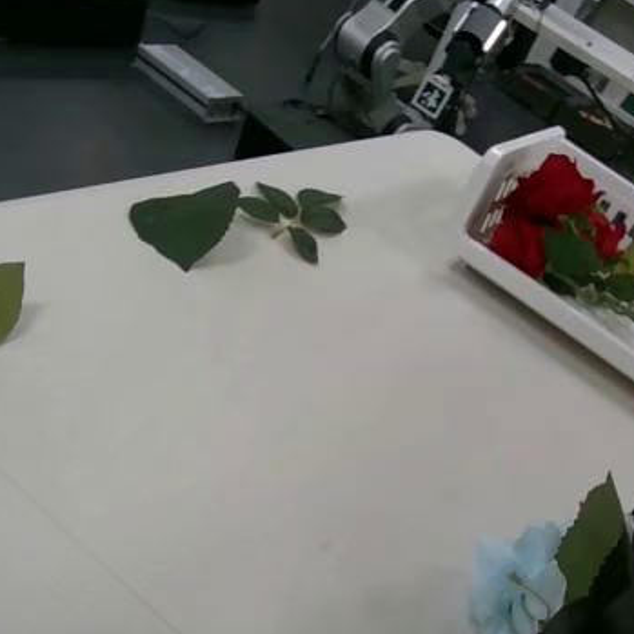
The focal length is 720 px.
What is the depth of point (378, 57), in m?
2.01
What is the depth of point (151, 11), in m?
3.10
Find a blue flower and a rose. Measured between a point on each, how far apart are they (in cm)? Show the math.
Blue flower: at (495, 600), depth ~ 41.9 cm
Rose: at (516, 240), depth ~ 72.6 cm
Gap across the image ~ 29.5 cm
Depth gap = 72.6 - 41.9 = 30.7 cm
Straight-line distance = sqrt(gap across the image**2 + depth gap**2) = sqrt(29.5**2 + 30.7**2) = 42.6 cm
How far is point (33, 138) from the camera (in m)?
2.04
